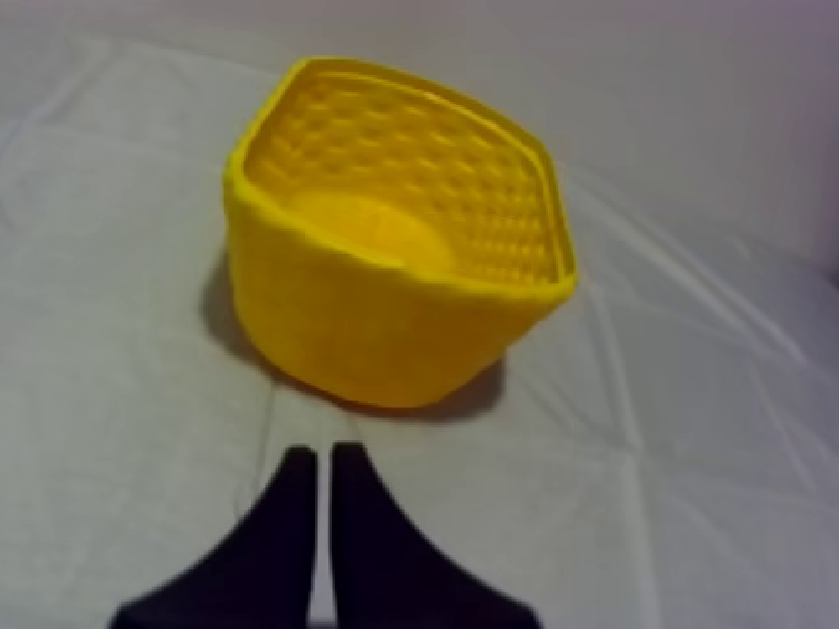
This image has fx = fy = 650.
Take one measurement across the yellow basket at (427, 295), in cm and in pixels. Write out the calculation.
Actual size ≈ 16.1 cm
Edges: (240, 141), (525, 331)
Apparent size = √((525 − 240)² + (331 − 141)²) = 343 px
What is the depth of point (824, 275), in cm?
70.1
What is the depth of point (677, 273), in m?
0.56
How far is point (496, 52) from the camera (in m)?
0.58
